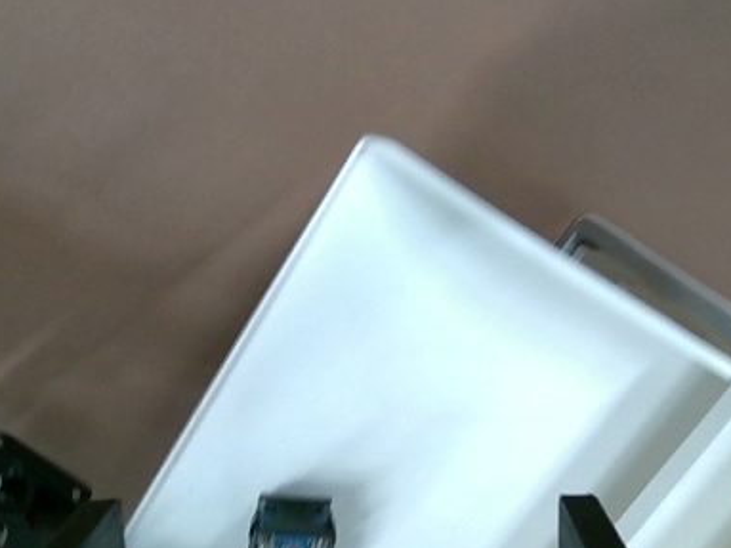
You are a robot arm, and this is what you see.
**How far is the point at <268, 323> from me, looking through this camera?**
30.7 cm

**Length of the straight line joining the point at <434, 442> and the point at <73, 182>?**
26.2 cm

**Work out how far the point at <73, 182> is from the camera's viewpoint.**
43.6 cm

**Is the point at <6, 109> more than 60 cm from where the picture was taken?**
no

